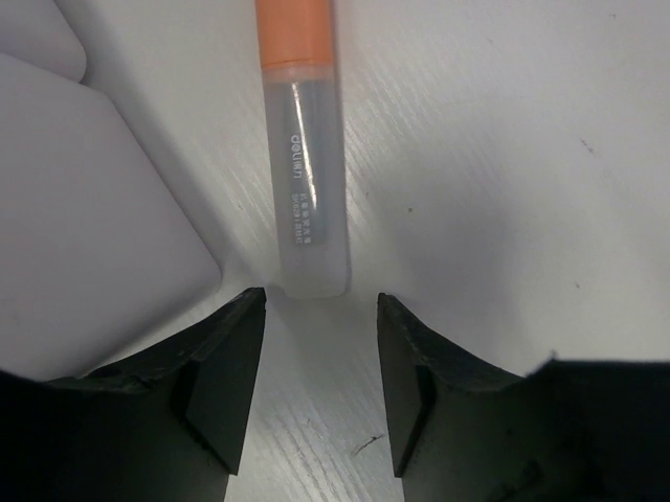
distance from the orange marker at <304, 146> to pixel <587, 160>?
=> 0.096 metres.
How far from the camera would you say the orange marker at <304, 146> is?
=> 0.140 metres.
I'd like the distance from the camera to pixel <628, 155>.
=> 0.136 metres.
Distance of pixel <345, 253> from the lens?
=> 0.153 metres.
Is it pixel <144, 367> or pixel <551, 59> that's closer to the camera?
=> Pixel <144, 367>.
